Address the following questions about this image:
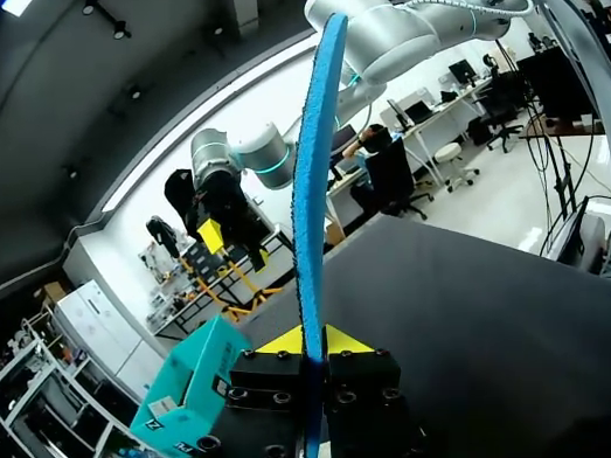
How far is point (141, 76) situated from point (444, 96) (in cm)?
416.0

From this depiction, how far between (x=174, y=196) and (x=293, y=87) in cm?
217.5

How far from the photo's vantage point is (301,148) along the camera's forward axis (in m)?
0.073

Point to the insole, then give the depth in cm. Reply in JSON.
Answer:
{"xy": [317, 180], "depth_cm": 7.4}

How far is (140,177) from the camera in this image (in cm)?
298.3

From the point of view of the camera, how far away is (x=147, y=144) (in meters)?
2.567

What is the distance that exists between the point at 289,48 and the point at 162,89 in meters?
1.710

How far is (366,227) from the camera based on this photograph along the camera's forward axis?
3.254 ft

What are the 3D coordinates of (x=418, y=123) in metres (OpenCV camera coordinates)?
(1.467, -1.395, 2.778)

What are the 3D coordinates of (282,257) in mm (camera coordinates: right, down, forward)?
(-316, 385, 3307)

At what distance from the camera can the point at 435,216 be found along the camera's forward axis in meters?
2.217

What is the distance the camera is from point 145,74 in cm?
214.3

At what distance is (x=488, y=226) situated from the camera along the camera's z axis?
1.502 meters

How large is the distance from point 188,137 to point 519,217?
3769 mm

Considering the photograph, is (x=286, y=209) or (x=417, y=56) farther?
(x=286, y=209)

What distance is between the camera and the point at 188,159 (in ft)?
9.908

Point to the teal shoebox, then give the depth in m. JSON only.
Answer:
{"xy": [196, 397], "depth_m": 0.384}

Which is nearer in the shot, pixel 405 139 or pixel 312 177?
pixel 312 177

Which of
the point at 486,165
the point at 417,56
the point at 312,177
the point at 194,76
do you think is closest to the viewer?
the point at 312,177
